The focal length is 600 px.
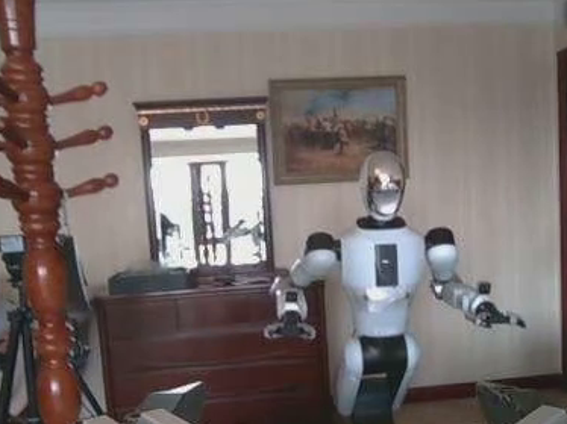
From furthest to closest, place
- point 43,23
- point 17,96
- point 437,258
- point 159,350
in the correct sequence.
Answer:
point 43,23, point 159,350, point 437,258, point 17,96

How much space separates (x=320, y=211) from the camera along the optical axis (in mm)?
3560

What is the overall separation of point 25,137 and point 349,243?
1.128 metres

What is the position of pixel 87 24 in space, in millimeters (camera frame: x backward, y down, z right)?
(-3449, -1034, -1087)

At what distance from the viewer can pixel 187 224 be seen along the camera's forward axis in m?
3.450

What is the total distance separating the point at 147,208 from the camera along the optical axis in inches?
135.57

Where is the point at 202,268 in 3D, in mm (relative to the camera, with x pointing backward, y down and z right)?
(-3438, 330, -462)

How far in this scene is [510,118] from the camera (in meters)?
3.622

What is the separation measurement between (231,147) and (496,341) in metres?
2.017

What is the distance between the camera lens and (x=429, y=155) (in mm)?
3599

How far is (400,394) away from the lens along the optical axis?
88.43 inches

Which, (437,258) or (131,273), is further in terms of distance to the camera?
(131,273)

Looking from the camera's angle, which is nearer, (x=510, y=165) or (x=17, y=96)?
(x=17, y=96)

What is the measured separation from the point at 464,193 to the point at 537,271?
686 millimetres

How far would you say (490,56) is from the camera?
11.836ft

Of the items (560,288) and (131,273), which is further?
(560,288)

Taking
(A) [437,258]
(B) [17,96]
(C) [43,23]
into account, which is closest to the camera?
(B) [17,96]

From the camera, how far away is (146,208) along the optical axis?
3.455 m

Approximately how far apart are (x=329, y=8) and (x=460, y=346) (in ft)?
7.150

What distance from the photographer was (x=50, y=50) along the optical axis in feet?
11.268

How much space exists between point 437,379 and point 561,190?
1.398 m

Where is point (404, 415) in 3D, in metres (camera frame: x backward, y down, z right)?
(-3.408, 1.201, 0.710)

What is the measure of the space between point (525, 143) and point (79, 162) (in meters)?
2.639
